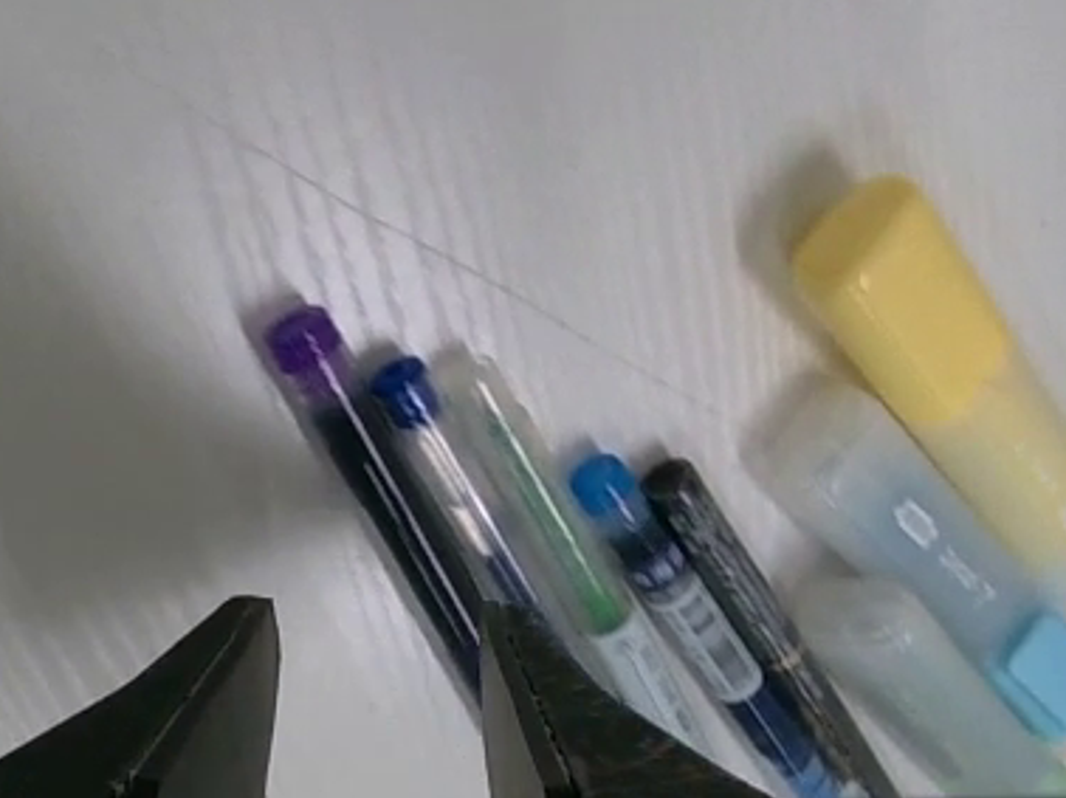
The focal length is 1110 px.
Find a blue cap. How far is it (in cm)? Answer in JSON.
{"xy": [1050, 678], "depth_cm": 22.6}
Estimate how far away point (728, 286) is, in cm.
17.8
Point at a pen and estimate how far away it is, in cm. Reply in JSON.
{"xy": [675, 489], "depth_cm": 18.0}
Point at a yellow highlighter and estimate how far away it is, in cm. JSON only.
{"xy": [881, 274], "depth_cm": 16.8}
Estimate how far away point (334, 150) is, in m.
0.143
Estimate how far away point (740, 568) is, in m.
0.191
